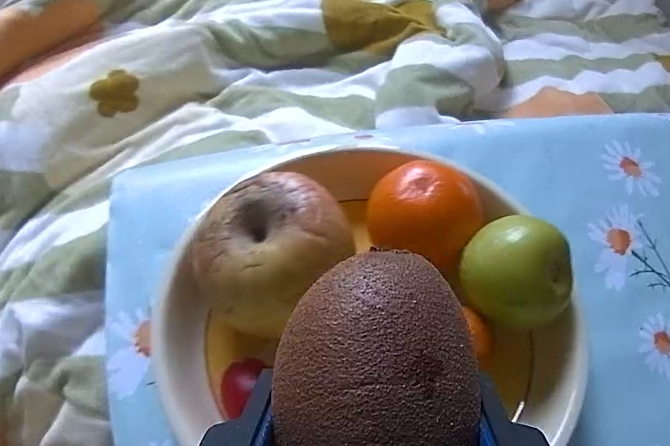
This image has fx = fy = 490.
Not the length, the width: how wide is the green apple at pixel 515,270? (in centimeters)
5.3 centimeters
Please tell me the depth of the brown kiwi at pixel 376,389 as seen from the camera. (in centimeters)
9.2 centimeters
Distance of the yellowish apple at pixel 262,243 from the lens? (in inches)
7.5 inches
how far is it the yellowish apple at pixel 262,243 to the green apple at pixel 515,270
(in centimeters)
10.5 centimeters
